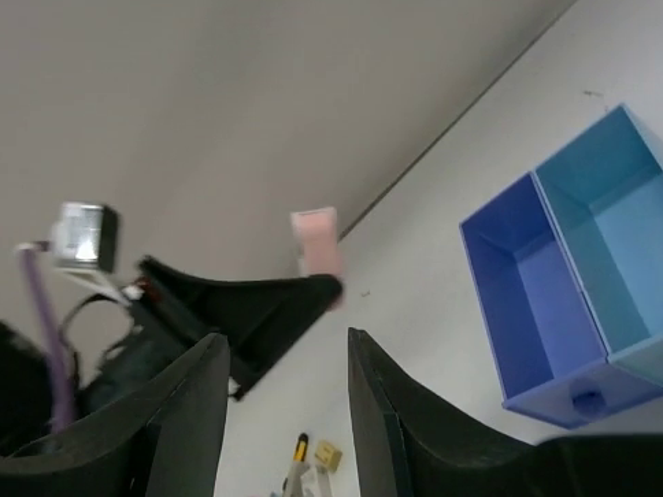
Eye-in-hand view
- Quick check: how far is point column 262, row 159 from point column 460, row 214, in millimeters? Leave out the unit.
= 262
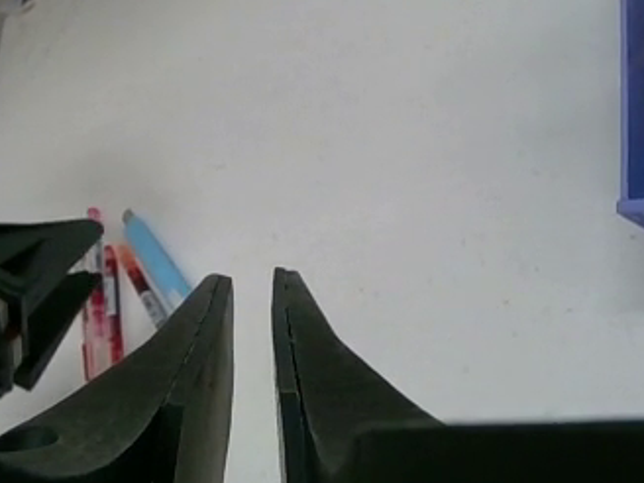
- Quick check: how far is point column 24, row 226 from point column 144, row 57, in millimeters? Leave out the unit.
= 249
